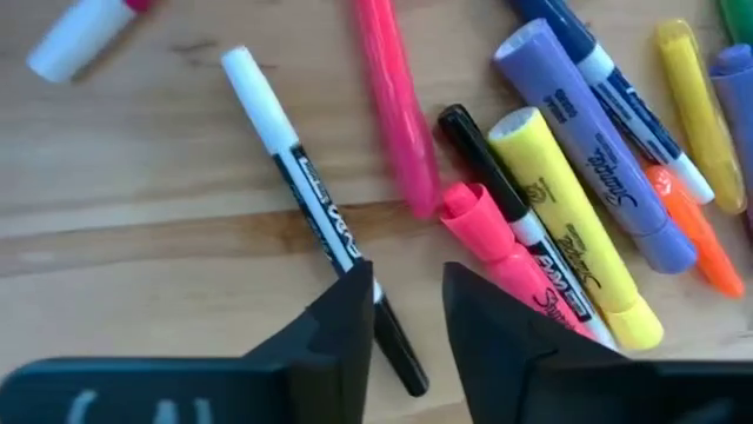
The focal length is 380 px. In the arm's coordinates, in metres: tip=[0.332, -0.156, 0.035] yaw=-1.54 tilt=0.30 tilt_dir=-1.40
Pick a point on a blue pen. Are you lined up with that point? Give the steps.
Blue pen: pixel (624, 105)
Spot straight below the gripper: (382, 244)
Offset right in the image ≈ 0.085 m
Offset up in the image ≈ 0.047 m
Image right, in the arm's axes = (cos(yaw), sin(yaw)) = (cos(-1.54), sin(-1.54)) = (0.031, -1.000)
Image up, in the arm's axes = (-sin(yaw), cos(yaw)) = (1.000, 0.031)
Move = offset right · image right + offset up · image up = 0.085 · (0.031, -1.000) + 0.047 · (1.000, 0.031) = (0.050, -0.084) m
Goal = tip + move = (0.332, -0.156) + (0.050, -0.084) = (0.382, -0.240) m
Distance to move = √(0.050² + (-0.084)²) = 0.098 m
Lined up (within 0.02 m)? 0.098 ≥ 0.02, so no
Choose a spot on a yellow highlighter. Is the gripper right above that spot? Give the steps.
Yellow highlighter: pixel (697, 101)
Spot straight below the gripper: (382, 244)
Offset right in the image ≈ 0.121 m
Offset up in the image ≈ 0.048 m
Image right, in the arm's axes = (cos(yaw), sin(yaw)) = (cos(-1.54), sin(-1.54)) = (0.031, -1.000)
Image up, in the arm's axes = (-sin(yaw), cos(yaw)) = (1.000, 0.031)
Move = offset right · image right + offset up · image up = 0.121 · (0.031, -1.000) + 0.048 · (1.000, 0.031) = (0.052, -0.120) m
Goal = tip + move = (0.332, -0.156) + (0.052, -0.120) = (0.384, -0.276) m
Distance to move = √(0.052² + (-0.120)²) = 0.131 m
Lined up (within 0.02 m)? 0.131 ≥ 0.02, so no
